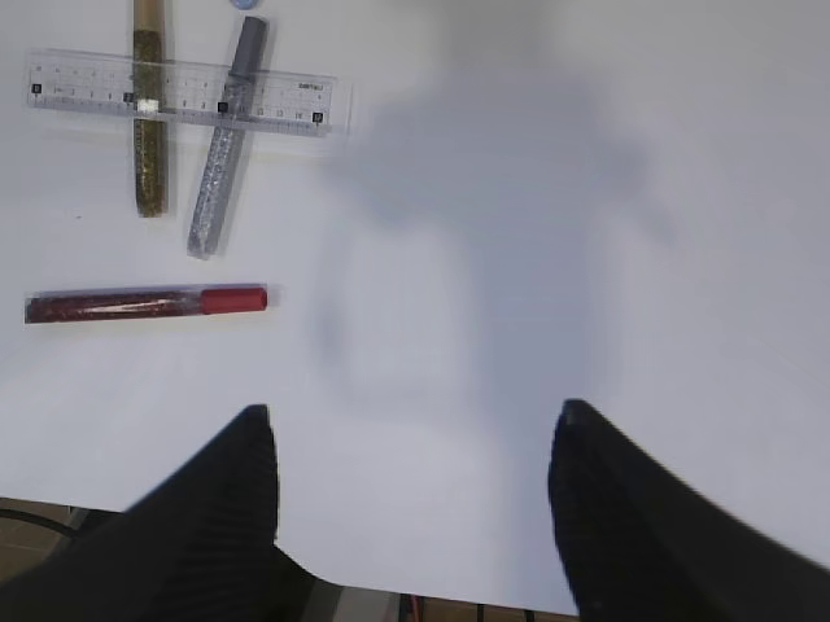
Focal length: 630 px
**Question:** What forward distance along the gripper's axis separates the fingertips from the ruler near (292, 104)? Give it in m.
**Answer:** 0.26m

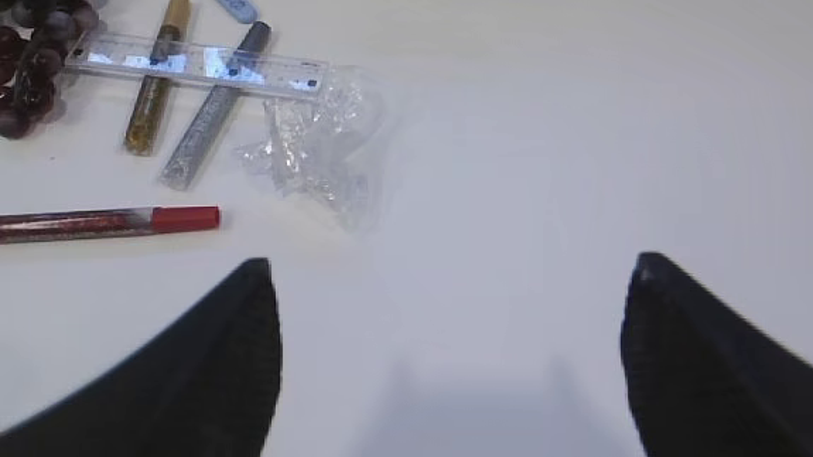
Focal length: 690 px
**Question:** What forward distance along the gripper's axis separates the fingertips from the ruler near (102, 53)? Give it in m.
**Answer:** 0.32m

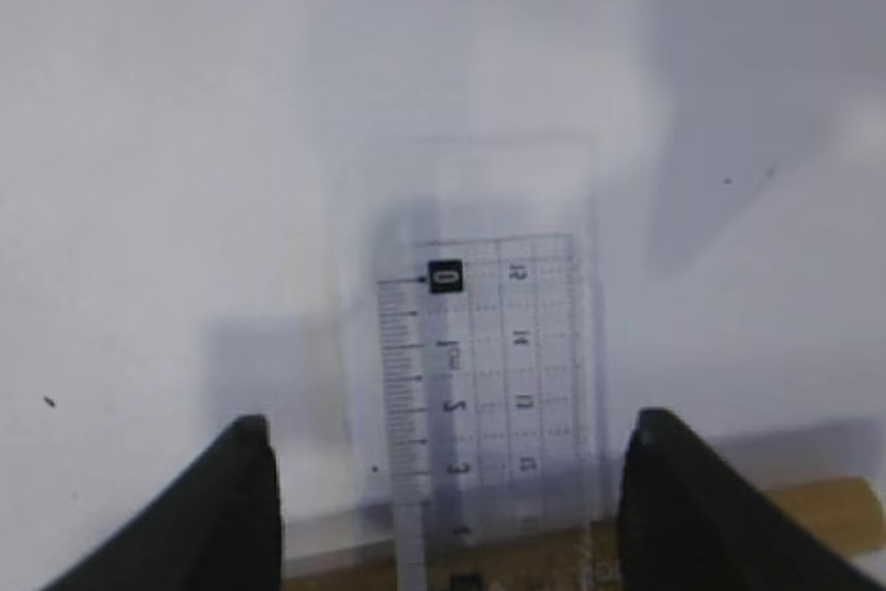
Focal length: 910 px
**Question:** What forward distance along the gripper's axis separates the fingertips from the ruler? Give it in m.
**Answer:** 0.03m

